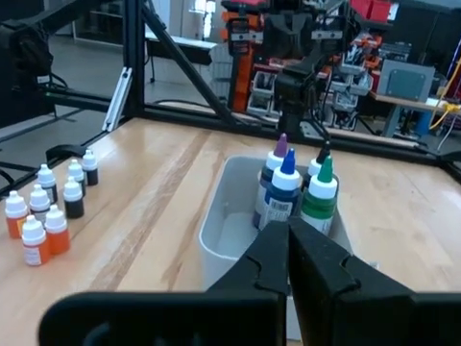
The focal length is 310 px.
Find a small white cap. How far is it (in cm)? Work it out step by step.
Location: (72, 193)
Endpoints: (72, 176), (72, 201)
Span in pixels = 201 − 176 = 25 px
Real span ≈ 2.8 cm
Depth = focal length × real span ÷ span in pixels = 310 × 2.8 ÷ 25 = 34.7 cm
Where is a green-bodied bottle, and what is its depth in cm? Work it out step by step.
Location: (319, 202)
Endpoints: (308, 190), (336, 197)
Span in pixels = √((336 − 308)² + (197 − 190)²) = 29 px
Real span ≈ 3.0 cm
Depth = focal length × real span ÷ span in pixels = 310 × 3.0 ÷ 29 = 32.1 cm
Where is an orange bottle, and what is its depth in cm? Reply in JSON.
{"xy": [37, 255], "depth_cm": 28.2}
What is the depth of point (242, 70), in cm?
250.6
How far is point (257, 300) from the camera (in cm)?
3.5
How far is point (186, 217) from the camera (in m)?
0.390
